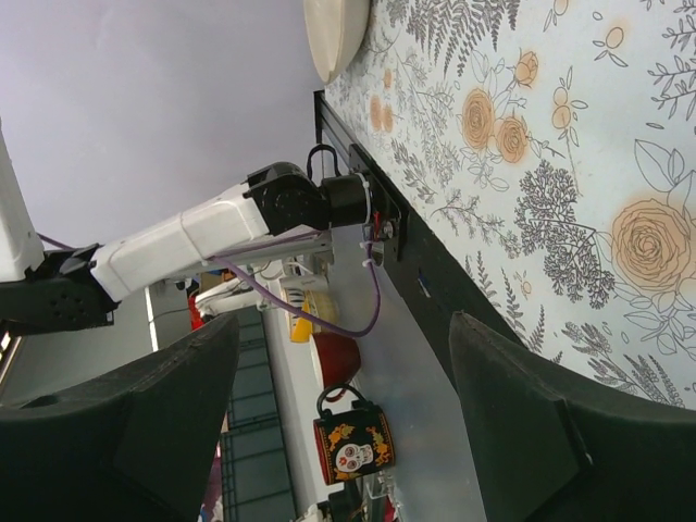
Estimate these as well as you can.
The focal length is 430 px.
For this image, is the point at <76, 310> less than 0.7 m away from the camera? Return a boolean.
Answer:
True
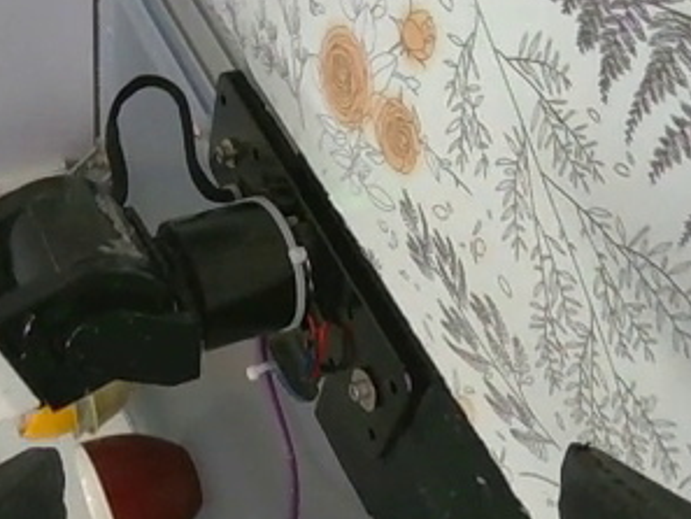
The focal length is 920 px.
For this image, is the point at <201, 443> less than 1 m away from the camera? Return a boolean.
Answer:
True
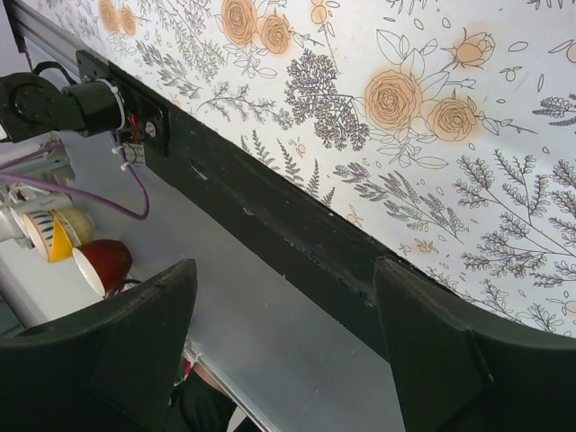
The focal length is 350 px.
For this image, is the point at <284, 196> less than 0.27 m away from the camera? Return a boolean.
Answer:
False
